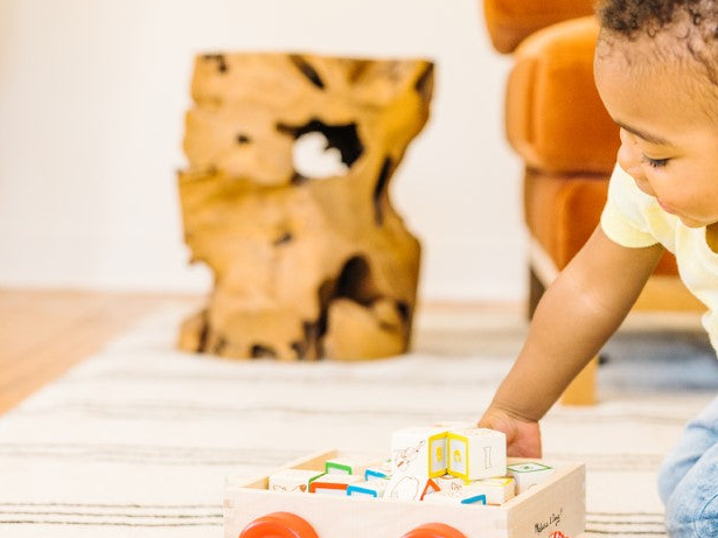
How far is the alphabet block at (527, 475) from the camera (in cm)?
100.0
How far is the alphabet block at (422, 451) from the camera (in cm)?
97.3
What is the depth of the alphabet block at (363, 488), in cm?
95.9
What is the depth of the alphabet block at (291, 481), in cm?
98.4
